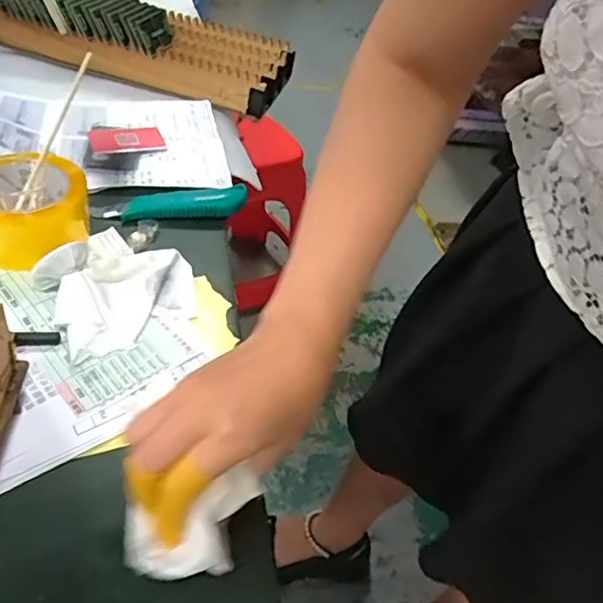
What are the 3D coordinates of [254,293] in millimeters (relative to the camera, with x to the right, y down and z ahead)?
(-115, -21, 1343)

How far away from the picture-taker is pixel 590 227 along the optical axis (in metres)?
0.411

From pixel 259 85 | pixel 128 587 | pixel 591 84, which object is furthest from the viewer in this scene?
pixel 259 85

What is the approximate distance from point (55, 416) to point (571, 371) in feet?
1.314

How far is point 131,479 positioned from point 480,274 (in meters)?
0.382

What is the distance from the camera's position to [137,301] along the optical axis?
475 mm

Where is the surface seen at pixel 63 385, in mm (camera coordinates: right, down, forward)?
(-174, 61, 410)

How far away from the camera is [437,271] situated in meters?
0.644

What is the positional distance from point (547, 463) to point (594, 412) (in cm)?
6.9

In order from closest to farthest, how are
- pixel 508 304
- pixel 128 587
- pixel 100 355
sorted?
1. pixel 128 587
2. pixel 100 355
3. pixel 508 304

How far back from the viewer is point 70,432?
1.264ft

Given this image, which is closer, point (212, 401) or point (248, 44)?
point (212, 401)

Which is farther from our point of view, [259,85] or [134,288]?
[259,85]

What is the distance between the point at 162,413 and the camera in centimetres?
33.1

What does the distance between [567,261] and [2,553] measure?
1.382 ft

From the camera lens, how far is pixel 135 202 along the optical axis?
1.882 feet

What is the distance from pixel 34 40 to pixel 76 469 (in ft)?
2.164

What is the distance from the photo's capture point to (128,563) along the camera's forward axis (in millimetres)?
330

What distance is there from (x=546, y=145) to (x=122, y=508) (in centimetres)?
42.0

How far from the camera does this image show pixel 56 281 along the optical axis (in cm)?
46.0

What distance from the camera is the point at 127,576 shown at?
1.084 feet

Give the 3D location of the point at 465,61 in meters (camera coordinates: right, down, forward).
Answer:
(0.098, -0.147, 0.352)

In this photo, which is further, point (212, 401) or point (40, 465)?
point (40, 465)
